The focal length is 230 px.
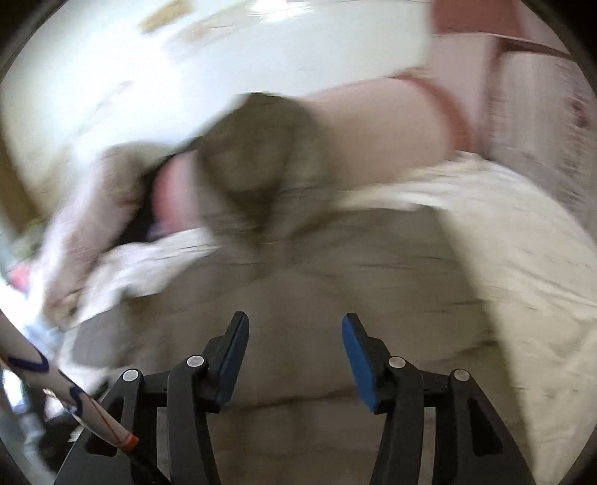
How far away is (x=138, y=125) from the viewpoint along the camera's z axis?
0.559m

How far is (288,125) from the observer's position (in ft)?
1.115

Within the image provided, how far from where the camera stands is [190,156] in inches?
12.82

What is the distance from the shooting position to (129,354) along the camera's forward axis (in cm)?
24.6

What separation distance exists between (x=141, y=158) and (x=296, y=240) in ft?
2.352

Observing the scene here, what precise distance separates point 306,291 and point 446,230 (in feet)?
0.551

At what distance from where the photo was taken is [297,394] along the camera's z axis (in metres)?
0.171

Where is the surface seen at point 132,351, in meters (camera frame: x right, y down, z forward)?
(-0.234, 0.136, 0.249)

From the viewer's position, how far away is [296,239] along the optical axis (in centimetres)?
32.9

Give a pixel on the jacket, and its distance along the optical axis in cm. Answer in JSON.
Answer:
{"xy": [299, 284], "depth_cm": 25.5}

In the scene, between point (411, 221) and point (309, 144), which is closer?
point (411, 221)

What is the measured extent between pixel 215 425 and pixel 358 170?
0.467m

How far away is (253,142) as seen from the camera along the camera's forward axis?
354 millimetres

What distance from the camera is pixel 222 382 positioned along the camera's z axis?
2.68 inches

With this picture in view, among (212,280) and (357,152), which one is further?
(357,152)

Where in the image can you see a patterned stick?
[67,396]

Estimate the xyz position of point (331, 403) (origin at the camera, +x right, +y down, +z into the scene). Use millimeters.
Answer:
(30, 120, 160)

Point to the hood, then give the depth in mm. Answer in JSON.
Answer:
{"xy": [254, 157], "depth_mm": 363}

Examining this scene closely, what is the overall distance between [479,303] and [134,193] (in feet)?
2.498

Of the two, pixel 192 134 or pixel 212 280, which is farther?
pixel 192 134
